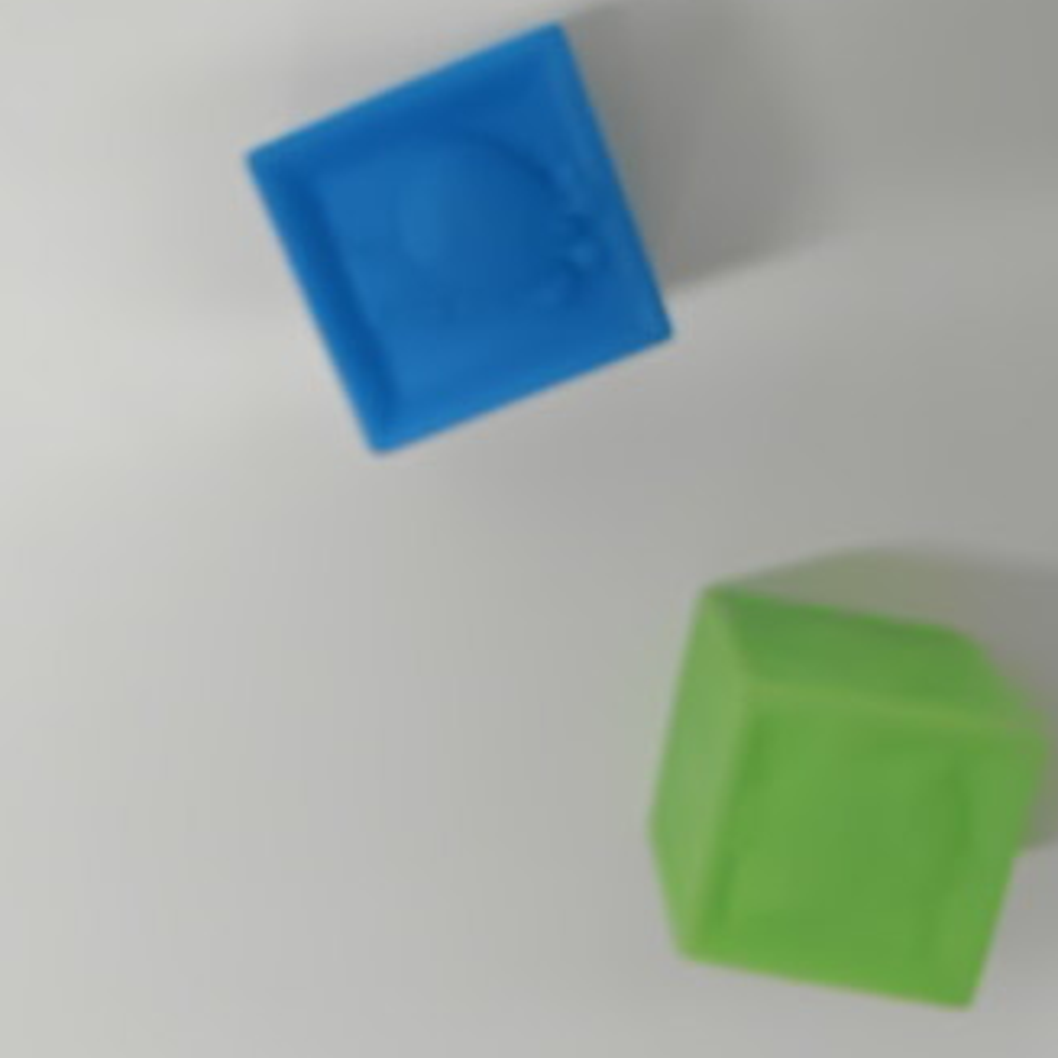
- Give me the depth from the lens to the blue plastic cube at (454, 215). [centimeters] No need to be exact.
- ~27 centimeters
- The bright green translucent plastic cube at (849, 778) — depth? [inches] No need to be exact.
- ~11 inches
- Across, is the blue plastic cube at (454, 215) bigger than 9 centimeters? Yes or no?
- no
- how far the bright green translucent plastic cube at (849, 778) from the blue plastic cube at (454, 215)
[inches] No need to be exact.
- ~5 inches
